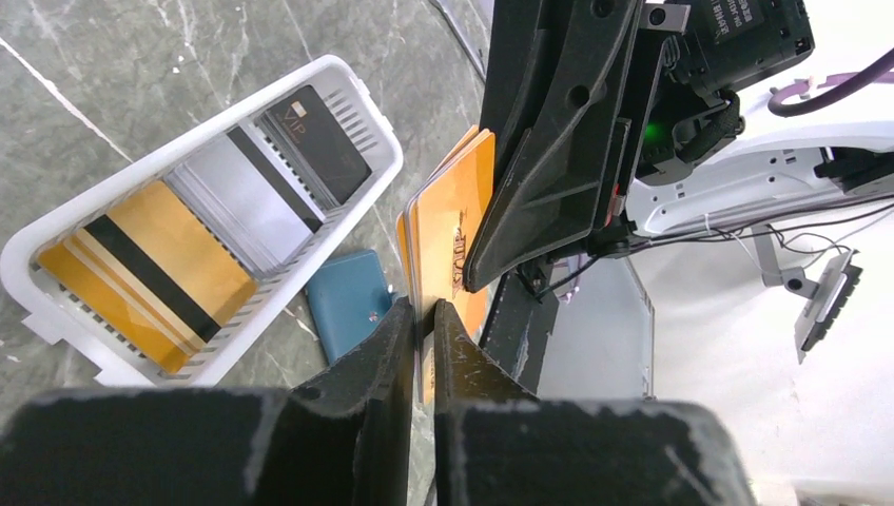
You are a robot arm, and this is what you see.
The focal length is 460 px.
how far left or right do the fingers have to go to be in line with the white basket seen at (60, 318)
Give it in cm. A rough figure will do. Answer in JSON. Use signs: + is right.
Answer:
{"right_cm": -16}
